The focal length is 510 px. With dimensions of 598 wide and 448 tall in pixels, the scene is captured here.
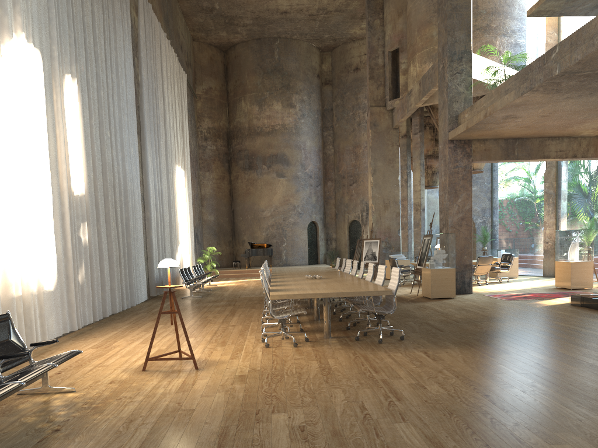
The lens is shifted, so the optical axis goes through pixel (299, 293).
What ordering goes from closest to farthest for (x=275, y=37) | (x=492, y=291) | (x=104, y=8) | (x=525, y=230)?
(x=104, y=8) < (x=492, y=291) < (x=275, y=37) < (x=525, y=230)

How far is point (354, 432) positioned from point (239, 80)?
25.3 meters

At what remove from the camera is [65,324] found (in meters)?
8.30

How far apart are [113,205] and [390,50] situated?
12.9m

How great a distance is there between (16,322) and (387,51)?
17.0 metres

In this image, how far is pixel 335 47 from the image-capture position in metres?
26.7

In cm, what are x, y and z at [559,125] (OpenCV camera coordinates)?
(579, -374, 1140)

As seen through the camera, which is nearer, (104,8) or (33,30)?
(33,30)

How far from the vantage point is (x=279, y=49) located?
2522 cm

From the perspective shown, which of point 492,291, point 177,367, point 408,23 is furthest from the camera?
point 408,23

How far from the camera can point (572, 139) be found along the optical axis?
505 inches

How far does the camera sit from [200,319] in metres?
10.1

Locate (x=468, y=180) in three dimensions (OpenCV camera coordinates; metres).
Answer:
(4.23, -2.82, 12.81)

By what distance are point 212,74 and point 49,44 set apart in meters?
19.1

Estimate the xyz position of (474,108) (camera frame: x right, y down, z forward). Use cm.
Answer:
(397, -418, 1162)

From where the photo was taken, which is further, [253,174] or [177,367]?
[253,174]

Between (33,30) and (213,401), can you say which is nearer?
(213,401)

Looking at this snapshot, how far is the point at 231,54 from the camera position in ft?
85.8

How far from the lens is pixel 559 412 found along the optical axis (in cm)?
406

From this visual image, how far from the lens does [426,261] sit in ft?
158

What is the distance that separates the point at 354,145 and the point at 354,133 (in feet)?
1.92

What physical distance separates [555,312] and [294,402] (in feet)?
22.4

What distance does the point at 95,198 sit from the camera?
9956 millimetres
